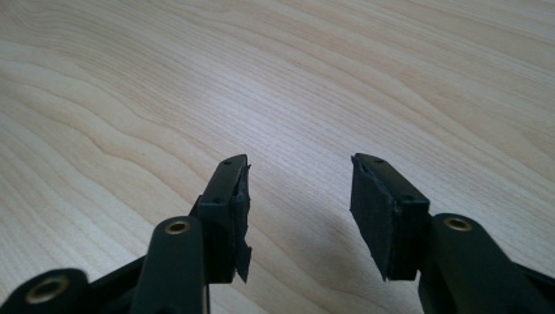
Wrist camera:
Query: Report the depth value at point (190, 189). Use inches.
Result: 6 inches.
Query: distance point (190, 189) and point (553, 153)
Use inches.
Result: 7 inches.
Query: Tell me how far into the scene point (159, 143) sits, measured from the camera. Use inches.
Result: 6 inches.
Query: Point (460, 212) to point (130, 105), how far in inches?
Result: 7 inches.
